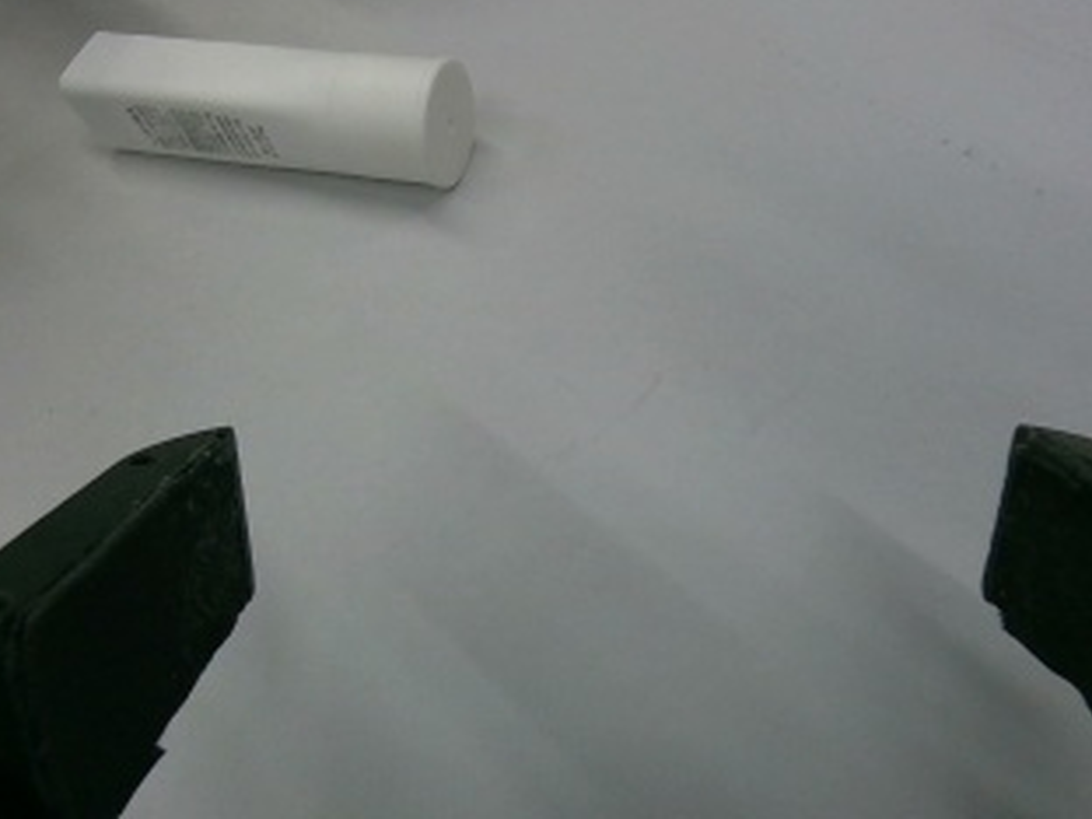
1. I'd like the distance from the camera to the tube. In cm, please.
15.3 cm
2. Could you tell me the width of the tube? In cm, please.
2.4 cm
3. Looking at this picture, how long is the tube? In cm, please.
9.2 cm
